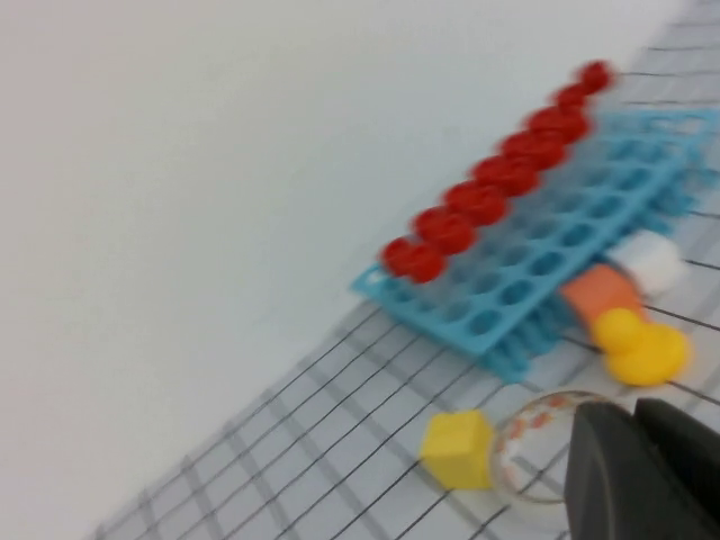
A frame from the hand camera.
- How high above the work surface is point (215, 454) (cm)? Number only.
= 0.0
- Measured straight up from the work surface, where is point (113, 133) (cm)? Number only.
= 26.6
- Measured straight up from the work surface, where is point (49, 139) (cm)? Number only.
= 29.0
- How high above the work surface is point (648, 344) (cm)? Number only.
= 2.5
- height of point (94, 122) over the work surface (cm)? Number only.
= 28.1
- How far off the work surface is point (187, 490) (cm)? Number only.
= 0.0
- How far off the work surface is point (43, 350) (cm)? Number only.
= 16.4
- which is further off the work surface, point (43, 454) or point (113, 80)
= point (113, 80)
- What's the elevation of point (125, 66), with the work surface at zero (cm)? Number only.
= 30.1
